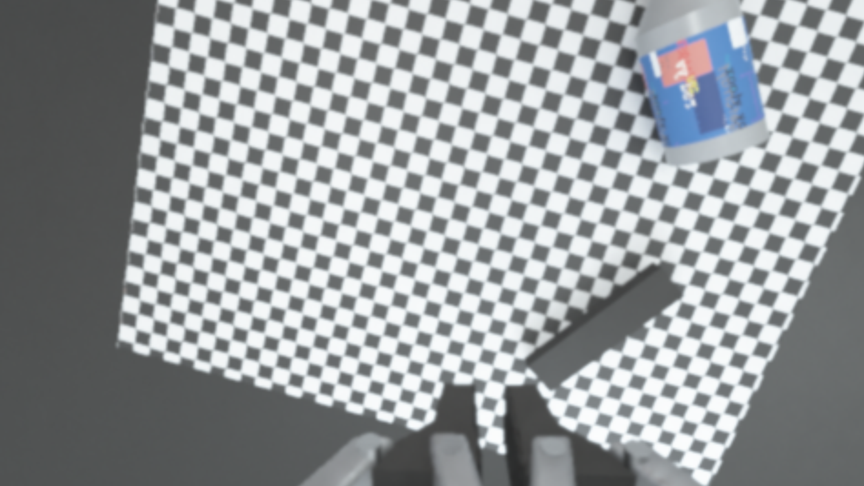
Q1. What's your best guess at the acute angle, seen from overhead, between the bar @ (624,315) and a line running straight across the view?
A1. 41 deg

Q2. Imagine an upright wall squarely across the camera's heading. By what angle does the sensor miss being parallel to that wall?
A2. 77 deg

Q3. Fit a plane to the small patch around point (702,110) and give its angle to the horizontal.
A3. 29 deg

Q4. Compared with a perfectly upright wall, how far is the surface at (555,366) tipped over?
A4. 90 deg

